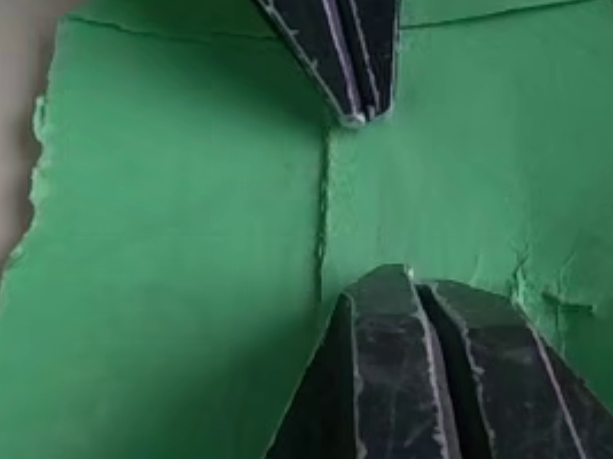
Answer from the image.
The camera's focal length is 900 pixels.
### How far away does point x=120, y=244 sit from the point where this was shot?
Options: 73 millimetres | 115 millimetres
115 millimetres

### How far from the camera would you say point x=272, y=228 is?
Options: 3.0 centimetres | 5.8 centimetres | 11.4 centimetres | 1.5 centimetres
11.4 centimetres

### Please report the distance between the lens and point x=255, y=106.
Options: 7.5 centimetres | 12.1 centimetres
12.1 centimetres

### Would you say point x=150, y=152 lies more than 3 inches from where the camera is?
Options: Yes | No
Yes

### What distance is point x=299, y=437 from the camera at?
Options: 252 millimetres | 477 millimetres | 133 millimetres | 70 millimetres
70 millimetres

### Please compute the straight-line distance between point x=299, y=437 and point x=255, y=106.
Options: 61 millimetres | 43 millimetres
61 millimetres

